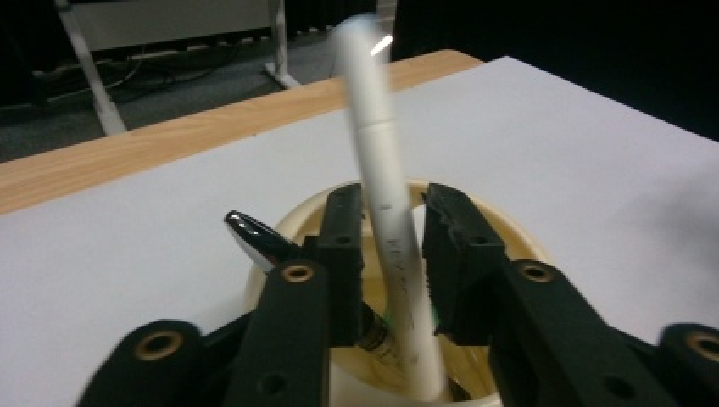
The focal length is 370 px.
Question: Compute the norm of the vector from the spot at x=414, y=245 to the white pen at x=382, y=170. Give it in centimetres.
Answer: They're about 2.3 cm apart.

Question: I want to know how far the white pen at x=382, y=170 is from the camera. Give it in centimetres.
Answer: The white pen at x=382, y=170 sits about 10.0 cm away.

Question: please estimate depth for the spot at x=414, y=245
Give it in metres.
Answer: Somewhere near 0.105 m.

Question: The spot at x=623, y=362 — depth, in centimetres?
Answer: I'd say 5.1 cm.

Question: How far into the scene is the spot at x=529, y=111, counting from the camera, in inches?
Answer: The depth is 16.2 in.

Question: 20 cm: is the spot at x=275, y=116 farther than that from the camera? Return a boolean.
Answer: true

